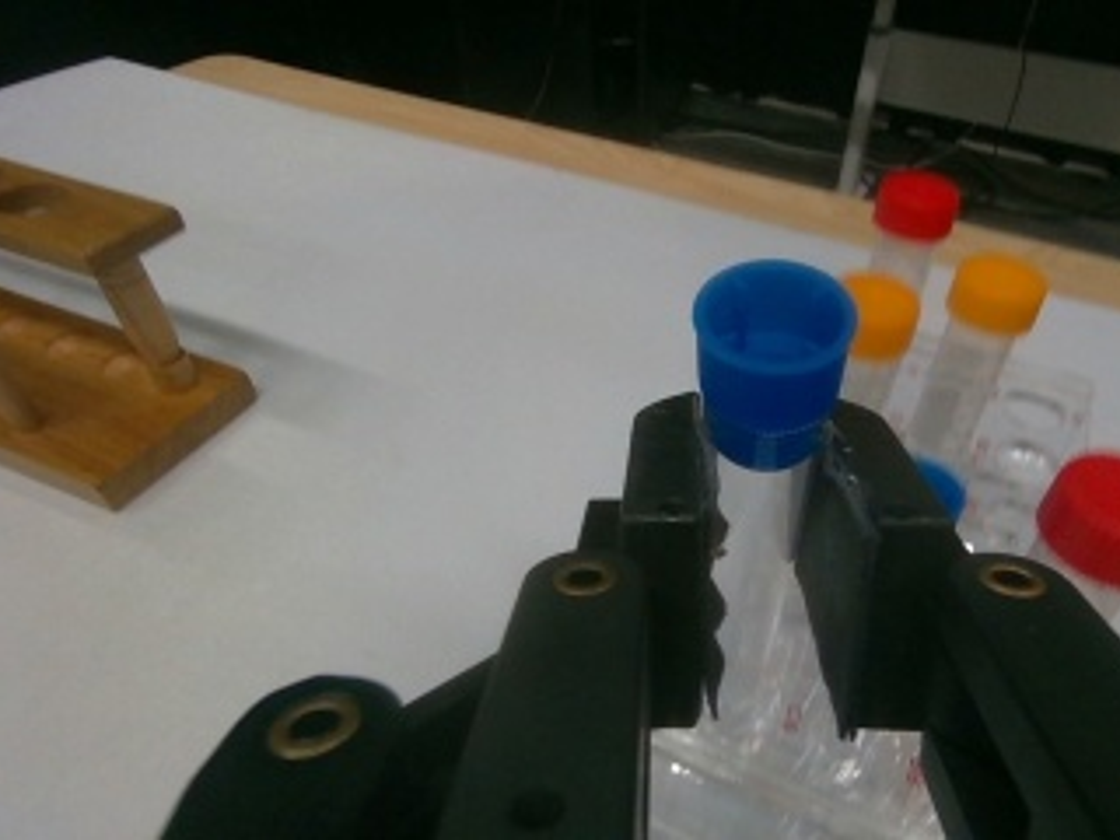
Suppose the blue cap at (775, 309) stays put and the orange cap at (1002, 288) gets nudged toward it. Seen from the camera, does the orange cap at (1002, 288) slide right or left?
Left.
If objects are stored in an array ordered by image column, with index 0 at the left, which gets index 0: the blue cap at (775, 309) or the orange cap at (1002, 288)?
The blue cap.
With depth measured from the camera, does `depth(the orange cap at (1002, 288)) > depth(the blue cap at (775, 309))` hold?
Yes.
